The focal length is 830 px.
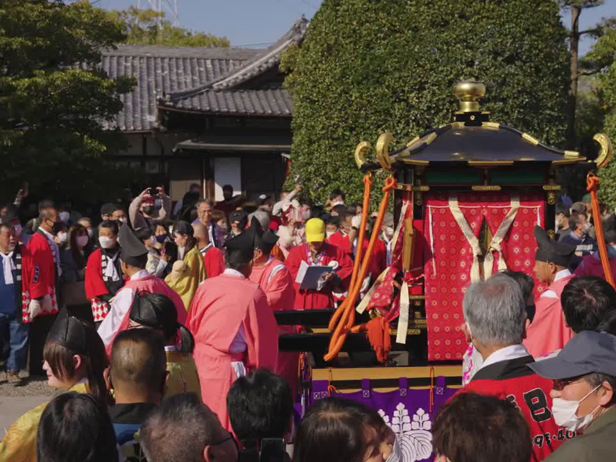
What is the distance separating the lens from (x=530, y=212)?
5789 mm

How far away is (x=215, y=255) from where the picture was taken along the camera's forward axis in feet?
28.5

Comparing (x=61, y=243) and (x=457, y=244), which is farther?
(x=61, y=243)

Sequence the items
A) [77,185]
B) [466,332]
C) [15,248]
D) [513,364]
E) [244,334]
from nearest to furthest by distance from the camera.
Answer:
[513,364] → [466,332] → [244,334] → [15,248] → [77,185]

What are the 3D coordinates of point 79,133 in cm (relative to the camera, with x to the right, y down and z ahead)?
(-383, -163, 1410)

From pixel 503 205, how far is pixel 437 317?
91 centimetres

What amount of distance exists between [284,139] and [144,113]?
14.8 ft

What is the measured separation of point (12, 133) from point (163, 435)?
10.7 m

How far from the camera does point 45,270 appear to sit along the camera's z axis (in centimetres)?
913

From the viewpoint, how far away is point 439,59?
482 inches

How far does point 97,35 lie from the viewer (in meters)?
14.7

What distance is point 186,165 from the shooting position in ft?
67.4

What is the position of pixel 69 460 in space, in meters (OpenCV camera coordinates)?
(-0.77, 0.74, 2.72)

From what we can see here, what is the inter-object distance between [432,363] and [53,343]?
3.06 metres

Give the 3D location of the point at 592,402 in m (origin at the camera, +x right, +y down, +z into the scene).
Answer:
(0.98, 0.59, 2.85)

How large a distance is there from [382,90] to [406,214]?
6848 mm

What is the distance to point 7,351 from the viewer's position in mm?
10183

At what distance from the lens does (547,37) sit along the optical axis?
12379 millimetres

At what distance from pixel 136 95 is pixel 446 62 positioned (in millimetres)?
13413

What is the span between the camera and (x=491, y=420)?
251cm

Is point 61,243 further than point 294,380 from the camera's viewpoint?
Yes

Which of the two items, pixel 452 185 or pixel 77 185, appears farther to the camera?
pixel 77 185

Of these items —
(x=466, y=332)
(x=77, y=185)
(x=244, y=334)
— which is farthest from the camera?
(x=77, y=185)
